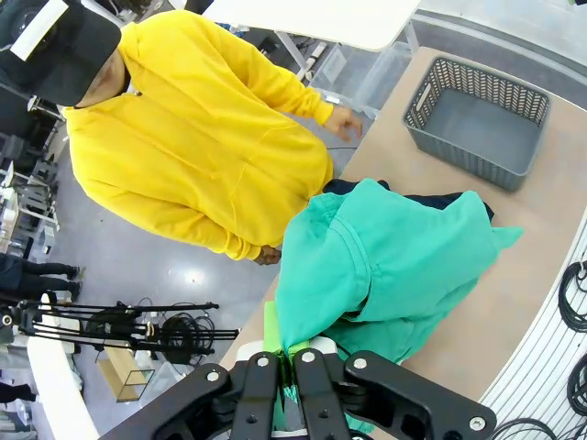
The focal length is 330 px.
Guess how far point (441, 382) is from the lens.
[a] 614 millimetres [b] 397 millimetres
[a] 614 millimetres

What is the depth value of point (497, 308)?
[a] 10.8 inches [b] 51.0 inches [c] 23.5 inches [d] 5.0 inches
[c] 23.5 inches

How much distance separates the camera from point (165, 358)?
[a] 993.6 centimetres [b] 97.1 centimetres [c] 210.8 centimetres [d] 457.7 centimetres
[c] 210.8 centimetres

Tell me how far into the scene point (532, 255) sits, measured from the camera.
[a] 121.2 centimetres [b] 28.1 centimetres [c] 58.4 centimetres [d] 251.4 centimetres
[c] 58.4 centimetres

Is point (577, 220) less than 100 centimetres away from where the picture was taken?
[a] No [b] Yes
[b] Yes

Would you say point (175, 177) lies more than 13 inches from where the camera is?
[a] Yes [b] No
[a] Yes

